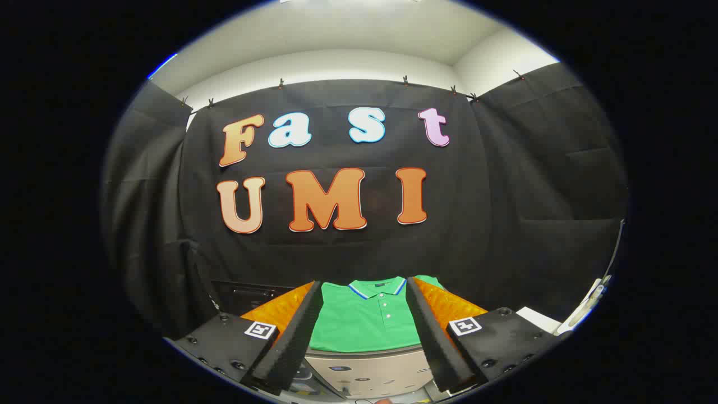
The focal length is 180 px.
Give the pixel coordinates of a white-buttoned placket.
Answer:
(385, 307)

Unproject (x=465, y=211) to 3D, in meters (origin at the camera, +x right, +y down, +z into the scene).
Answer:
(0.612, 0.050, 0.965)

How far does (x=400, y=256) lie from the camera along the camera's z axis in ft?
3.02

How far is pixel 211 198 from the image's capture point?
0.72 metres

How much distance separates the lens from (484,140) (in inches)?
37.15

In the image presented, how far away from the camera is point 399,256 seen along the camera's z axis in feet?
3.02

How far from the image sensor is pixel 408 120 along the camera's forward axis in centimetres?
89.6

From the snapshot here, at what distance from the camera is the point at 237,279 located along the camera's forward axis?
0.77 metres

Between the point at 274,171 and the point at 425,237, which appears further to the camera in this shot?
the point at 425,237

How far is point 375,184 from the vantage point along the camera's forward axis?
875 millimetres

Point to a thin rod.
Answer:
(586,306)

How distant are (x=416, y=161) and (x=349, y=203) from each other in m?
0.44

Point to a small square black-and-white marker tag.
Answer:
(261, 330)

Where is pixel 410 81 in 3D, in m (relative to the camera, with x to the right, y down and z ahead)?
(0.322, -0.977, 0.925)

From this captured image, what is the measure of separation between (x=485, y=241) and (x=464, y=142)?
76.9cm

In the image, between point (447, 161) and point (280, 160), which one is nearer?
point (280, 160)

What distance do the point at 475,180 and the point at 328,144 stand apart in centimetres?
90.6

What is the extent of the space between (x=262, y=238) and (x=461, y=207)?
3.659 ft

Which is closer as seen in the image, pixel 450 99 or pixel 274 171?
pixel 274 171

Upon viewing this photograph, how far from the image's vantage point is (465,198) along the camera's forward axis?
37.87 inches
